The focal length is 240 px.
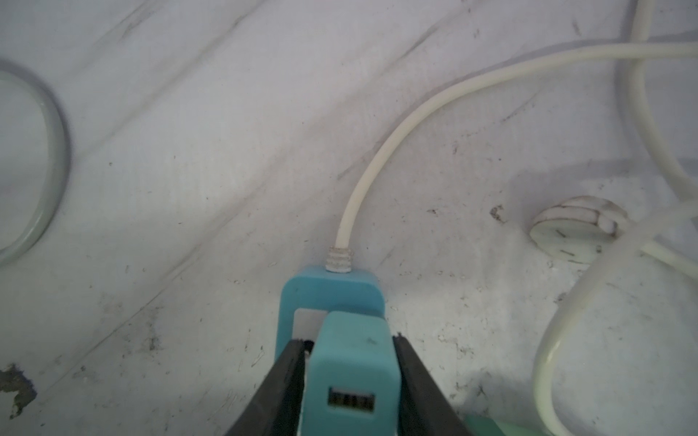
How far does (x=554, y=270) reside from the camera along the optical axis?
13.8cm

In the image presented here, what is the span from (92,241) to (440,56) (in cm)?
24.1

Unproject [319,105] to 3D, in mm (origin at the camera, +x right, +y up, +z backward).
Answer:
(-16, 62, -154)

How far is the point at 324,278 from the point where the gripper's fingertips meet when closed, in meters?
0.029

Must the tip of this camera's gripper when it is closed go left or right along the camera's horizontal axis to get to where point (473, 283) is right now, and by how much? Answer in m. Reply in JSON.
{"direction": "right", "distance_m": 0.075}

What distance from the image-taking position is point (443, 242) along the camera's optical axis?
0.468 ft

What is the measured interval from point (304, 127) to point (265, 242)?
7.0 centimetres

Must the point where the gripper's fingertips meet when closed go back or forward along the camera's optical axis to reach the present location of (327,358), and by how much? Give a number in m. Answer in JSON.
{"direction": "back", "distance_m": 0.027}

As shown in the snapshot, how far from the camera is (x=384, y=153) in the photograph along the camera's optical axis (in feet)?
0.474

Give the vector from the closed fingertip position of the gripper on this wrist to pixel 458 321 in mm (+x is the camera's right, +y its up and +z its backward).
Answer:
(65, -8, -44)

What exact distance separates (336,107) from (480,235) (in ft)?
0.367

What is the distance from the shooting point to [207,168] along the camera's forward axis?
0.504 ft

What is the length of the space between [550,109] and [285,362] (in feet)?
0.616

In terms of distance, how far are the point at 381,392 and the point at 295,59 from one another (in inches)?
6.67

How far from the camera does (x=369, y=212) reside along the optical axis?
0.480 ft

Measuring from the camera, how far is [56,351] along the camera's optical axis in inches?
5.80

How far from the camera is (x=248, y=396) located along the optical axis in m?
0.140

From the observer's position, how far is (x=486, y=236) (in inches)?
5.59

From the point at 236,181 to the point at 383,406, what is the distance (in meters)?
0.133

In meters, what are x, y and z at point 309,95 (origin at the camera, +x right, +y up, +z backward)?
(-0.022, 0.068, -0.155)

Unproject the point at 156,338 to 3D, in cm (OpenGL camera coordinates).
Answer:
(-11.2, -7.1, -14.5)

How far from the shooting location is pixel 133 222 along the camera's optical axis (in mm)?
153
